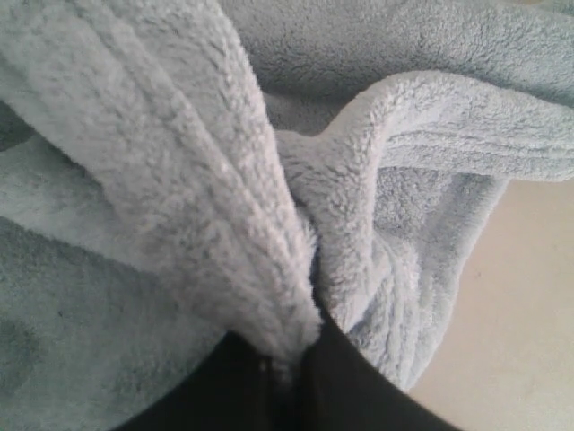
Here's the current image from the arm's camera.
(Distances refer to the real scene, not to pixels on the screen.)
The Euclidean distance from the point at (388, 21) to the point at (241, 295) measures 4.7 inches.
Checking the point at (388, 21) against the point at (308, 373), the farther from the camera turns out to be the point at (388, 21).
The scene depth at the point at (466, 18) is 6.3 inches.
